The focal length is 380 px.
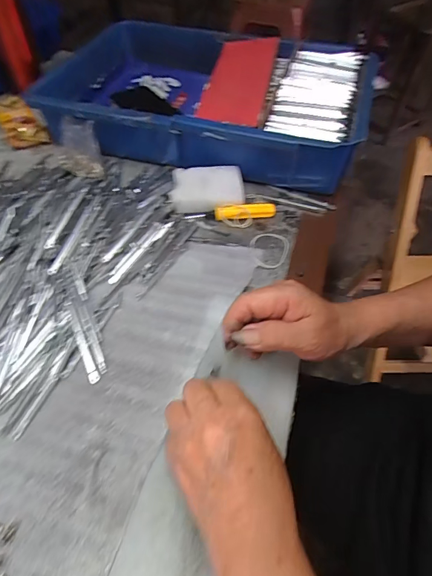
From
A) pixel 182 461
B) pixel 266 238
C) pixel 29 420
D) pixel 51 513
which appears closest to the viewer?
pixel 182 461

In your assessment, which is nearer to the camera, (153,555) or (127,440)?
(153,555)

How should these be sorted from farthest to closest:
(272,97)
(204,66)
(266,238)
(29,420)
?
(204,66)
(272,97)
(266,238)
(29,420)

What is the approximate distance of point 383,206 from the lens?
1346 mm

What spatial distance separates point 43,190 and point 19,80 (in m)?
0.268

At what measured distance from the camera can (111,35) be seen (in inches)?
23.57

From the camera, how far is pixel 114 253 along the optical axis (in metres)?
0.391

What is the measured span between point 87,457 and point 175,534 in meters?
0.085

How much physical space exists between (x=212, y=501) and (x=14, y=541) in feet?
0.474

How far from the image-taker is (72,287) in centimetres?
36.7

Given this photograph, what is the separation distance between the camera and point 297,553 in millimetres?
203

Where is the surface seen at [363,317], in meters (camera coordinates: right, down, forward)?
(0.119, 0.024, 0.308)

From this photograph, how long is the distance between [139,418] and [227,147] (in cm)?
31.1

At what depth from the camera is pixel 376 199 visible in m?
1.376

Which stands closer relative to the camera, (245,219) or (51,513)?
(51,513)

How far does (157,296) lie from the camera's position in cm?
37.9

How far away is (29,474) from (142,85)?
57.7 centimetres

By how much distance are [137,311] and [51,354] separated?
0.084 meters

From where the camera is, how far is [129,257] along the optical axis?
39.7 centimetres

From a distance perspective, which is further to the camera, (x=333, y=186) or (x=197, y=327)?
(x=333, y=186)

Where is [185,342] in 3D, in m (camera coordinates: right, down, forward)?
(-0.027, 0.048, 0.340)

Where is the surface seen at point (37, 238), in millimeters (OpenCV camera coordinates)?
(-180, -50, 383)

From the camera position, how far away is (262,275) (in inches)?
15.74
